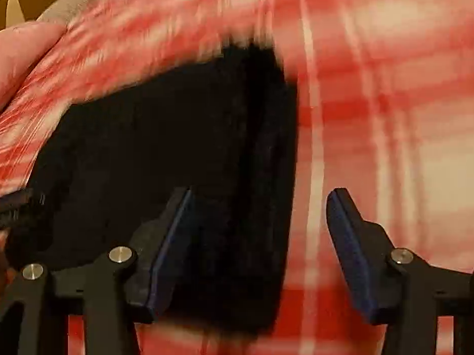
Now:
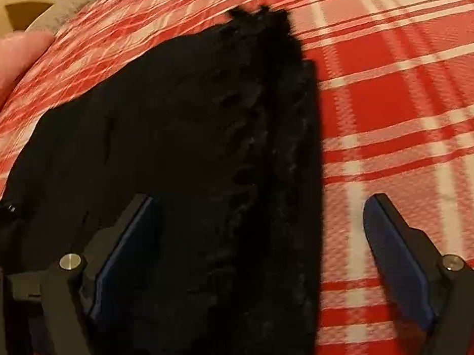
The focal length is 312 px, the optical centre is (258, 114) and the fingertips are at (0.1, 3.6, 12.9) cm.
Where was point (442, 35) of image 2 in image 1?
[404, 56]
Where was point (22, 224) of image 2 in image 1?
[52, 211]
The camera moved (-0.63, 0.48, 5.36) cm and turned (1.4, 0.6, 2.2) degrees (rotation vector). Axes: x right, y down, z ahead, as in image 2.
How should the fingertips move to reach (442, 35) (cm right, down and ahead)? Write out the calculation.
Match in image 1: (404, 56)
Lens distortion: too large to triangulate
Depth by eye ≈ 15.5 cm
Right of the camera ≈ 10.8 cm
Down from the camera ≈ -4.6 cm
From the fingertips = (right, down, depth) − fingertips = (10.8, -4.6, 15.5) − (0.1, 3.6, 12.9) = (10.7, -8.2, 2.6) cm
Is that point where the fingertips would close? no
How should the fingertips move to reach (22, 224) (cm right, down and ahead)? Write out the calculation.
Match in image 1: (52, 211)
Lens distortion: too large to triangulate
Depth by eye ≈ 16.8 cm
Right of the camera ≈ -17.2 cm
Down from the camera ≈ 8.1 cm
From the fingertips = (right, down, depth) − fingertips = (-17.2, 8.1, 16.8) − (0.1, 3.6, 12.9) = (-17.3, 4.5, 3.9) cm
Is that point where the fingertips would close? no
